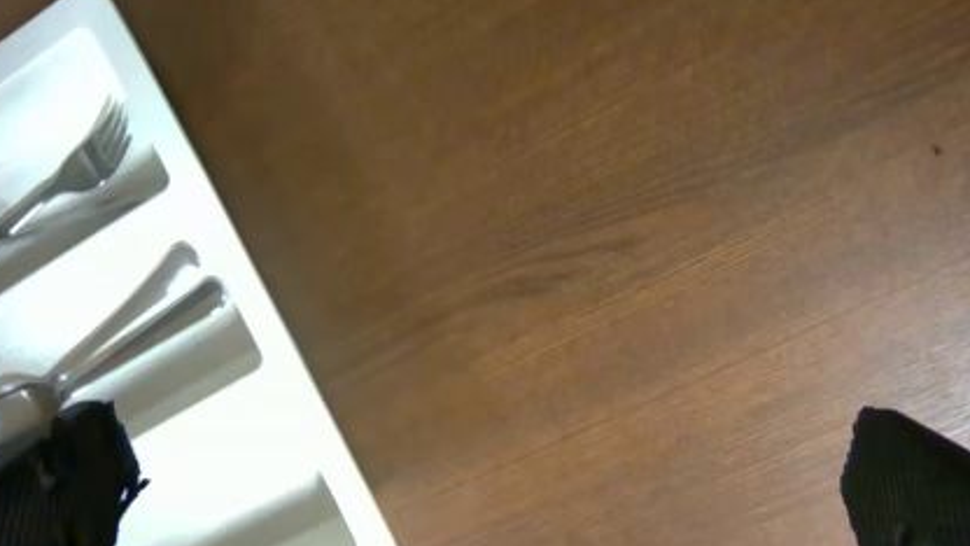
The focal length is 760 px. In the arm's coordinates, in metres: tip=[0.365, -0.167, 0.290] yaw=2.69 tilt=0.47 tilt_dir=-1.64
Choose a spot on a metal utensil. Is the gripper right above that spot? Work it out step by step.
Metal utensil: at (17, 404)
Spot straight below the gripper: (592, 234)
Error right in the image: about -0.330 m
Error up in the image: about -0.105 m
Image right, in the arm's axes = (cos(yaw), sin(yaw)) = (cos(2.69), sin(2.69)) = (-0.900, 0.436)
Image up, in the arm's axes = (-sin(yaw), cos(yaw)) = (-0.436, -0.900)
Move = error right * image right + error up * image up = -0.330 * (-0.900, 0.436) + (-0.105) * (-0.436, -0.900) = (0.343, -0.049) m
Target = tip + move = (0.365, -0.167) + (0.343, -0.049) = (0.708, -0.216) m
Length of the move = sqrt(0.343^2 + (-0.049)^2) = 0.346 m
Lined up (within 0.02 m)? 0.346 >= 0.02, so no
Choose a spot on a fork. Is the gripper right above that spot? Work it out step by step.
Fork: at (96, 157)
Spot straight below the gripper: (592, 234)
Error right in the image: about -0.281 m
Error up in the image: about 0.039 m
Image right, in the arm's axes = (cos(yaw), sin(yaw)) = (cos(2.69), sin(2.69)) = (-0.900, 0.436)
Image up, in the arm's axes = (-sin(yaw), cos(yaw)) = (-0.436, -0.900)
Move = error right * image right + error up * image up = -0.281 * (-0.900, 0.436) + 0.039 * (-0.436, -0.900) = (0.236, -0.158) m
Target = tip + move = (0.365, -0.167) + (0.236, -0.158) = (0.601, -0.325) m
Length of the move = sqrt(0.236^2 + (-0.158)^2) = 0.284 m
Lined up (within 0.02 m)? 0.284 >= 0.02, so no
